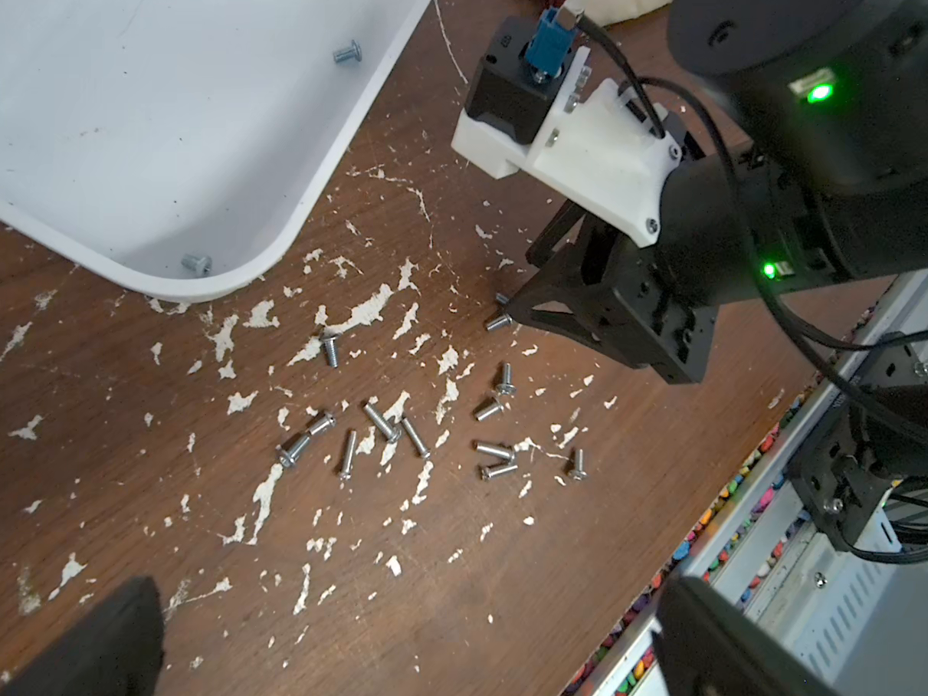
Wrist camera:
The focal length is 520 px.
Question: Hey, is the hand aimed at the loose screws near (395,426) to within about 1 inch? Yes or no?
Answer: no

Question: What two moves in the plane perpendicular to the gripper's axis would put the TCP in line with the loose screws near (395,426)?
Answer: 0.004 meters to the left, then 0.084 meters down

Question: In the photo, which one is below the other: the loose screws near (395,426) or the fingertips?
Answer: the fingertips

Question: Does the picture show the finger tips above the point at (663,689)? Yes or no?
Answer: yes

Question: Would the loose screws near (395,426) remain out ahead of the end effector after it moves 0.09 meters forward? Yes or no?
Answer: yes

